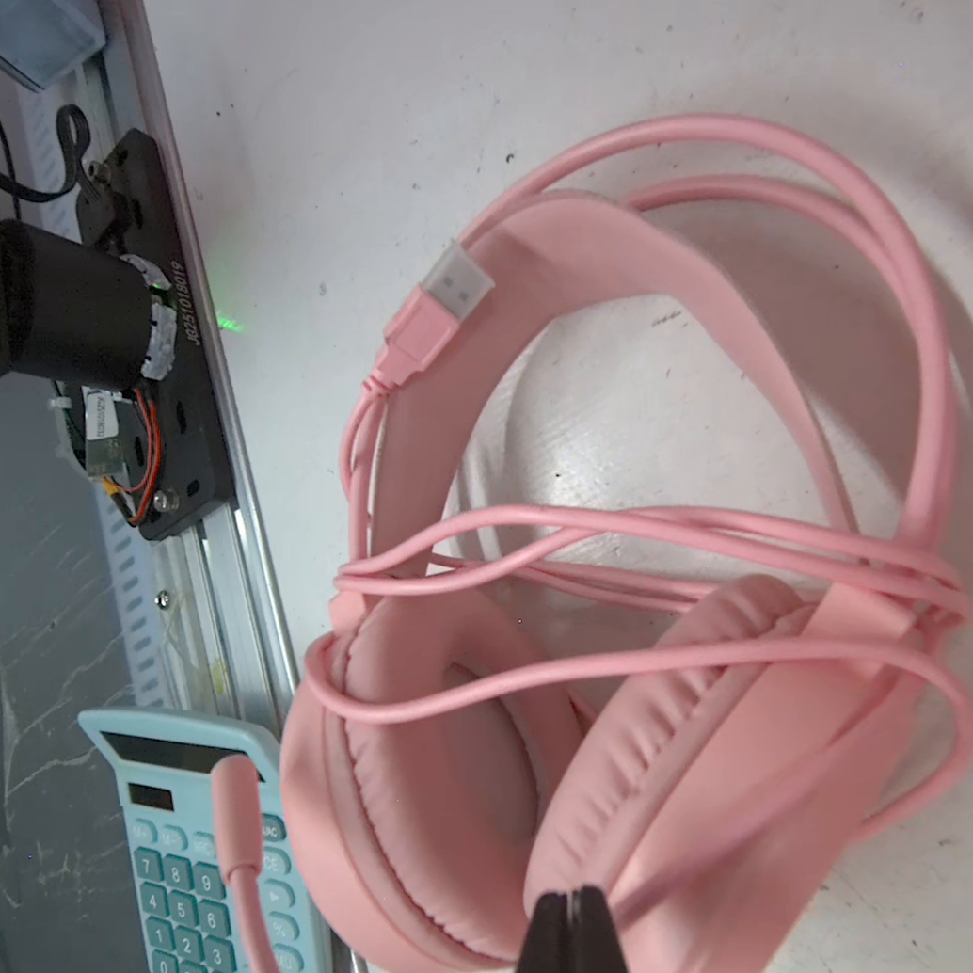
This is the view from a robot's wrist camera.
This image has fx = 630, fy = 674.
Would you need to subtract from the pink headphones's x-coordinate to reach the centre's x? yes
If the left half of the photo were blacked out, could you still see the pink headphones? yes
